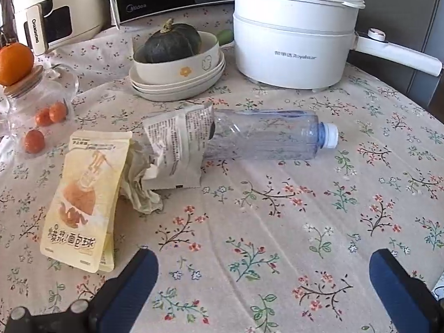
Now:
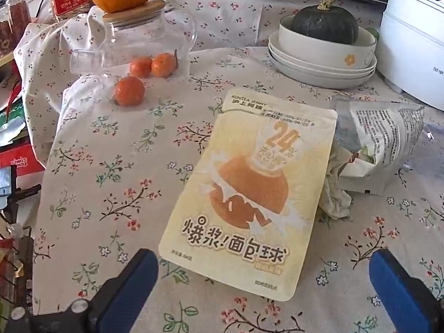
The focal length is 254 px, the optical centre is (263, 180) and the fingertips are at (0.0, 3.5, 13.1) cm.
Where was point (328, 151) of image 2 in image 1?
[122, 165]
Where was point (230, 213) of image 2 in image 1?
[69, 219]
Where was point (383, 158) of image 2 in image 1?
[164, 159]
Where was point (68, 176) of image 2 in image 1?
[1, 214]
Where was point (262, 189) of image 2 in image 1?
[83, 200]
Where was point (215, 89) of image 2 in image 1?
[91, 125]
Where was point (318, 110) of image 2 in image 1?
[121, 134]
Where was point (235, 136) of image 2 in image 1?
[73, 167]
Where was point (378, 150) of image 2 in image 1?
[160, 154]
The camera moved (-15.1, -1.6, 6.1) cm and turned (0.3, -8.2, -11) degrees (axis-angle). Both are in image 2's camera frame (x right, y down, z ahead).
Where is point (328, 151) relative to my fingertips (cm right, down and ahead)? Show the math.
Match in image 1: (122, 165)
Lens distortion: too large to triangulate
Depth by eye ≈ 18.2 cm
Right of the camera ≈ 4.8 cm
Down from the camera ≈ -2.2 cm
Offset = (right, down, depth) - fingertips = (4.8, -2.2, 18.2) - (0.0, 3.5, 13.1) = (4.8, -5.7, 5.1) cm
Would the fingertips close on that exact spot? no
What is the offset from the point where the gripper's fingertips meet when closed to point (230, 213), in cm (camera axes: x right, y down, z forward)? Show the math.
Match in image 1: (69, 219)
Lens distortion: too large to triangulate
Depth by eye ≈ 16.7 cm
Right of the camera = (x - centre x) * depth / focal length = (230 - 263) * 16.7 / 254 = -2.2 cm
Down from the camera = (y - centre y) * depth / focal length = (213 - 180) * 16.7 / 254 = 2.2 cm
Offset = (right, down, depth) - fingertips = (-2.2, 2.2, 16.7) - (0.0, 3.5, 13.1) = (-2.2, -1.3, 3.6) cm
Would the fingertips close on that exact spot? no
